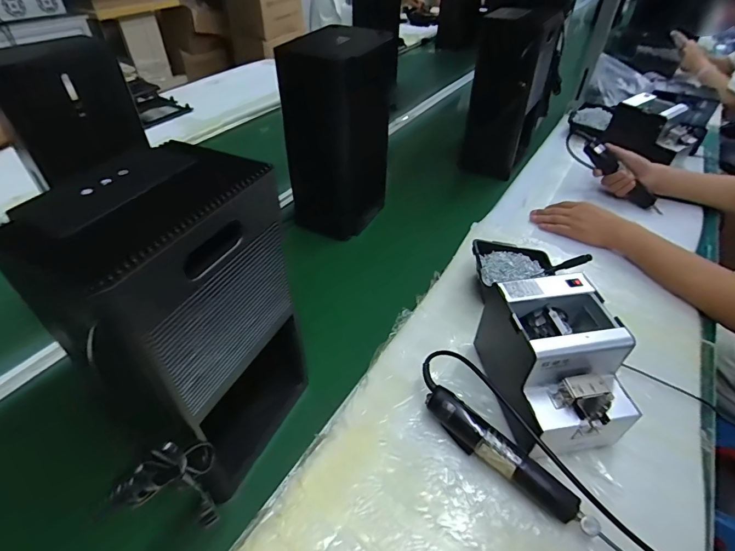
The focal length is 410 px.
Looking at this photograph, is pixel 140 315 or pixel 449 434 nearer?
pixel 140 315

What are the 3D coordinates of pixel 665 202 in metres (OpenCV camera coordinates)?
(0.668, -0.163, 0.922)

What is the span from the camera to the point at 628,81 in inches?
54.28

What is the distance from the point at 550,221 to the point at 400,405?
0.543 metres

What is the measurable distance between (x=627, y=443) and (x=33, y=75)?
1014mm

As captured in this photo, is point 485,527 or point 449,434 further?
point 449,434

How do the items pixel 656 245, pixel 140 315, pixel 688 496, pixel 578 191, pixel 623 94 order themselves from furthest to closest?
pixel 623 94 > pixel 578 191 > pixel 656 245 > pixel 688 496 > pixel 140 315

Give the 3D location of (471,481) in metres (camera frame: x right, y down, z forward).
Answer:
(0.125, 0.248, 0.494)

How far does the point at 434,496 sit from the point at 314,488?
0.140 m

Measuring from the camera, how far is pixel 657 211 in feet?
3.069

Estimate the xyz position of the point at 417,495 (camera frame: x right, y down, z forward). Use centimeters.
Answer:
(5.9, 25.7, 48.0)

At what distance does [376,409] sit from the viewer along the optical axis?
55.5 centimetres

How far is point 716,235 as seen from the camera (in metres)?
0.923

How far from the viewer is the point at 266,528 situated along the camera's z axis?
1.487 ft

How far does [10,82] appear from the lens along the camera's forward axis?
635mm

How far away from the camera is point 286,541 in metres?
0.442

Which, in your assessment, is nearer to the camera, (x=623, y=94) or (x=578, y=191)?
(x=578, y=191)

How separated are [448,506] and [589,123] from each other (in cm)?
116.5

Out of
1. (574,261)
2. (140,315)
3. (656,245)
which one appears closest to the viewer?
(140,315)

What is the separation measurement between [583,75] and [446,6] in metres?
1.163

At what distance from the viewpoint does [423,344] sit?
63.9 cm

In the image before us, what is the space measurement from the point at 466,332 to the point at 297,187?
17.44 inches

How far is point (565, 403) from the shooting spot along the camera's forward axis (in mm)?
480
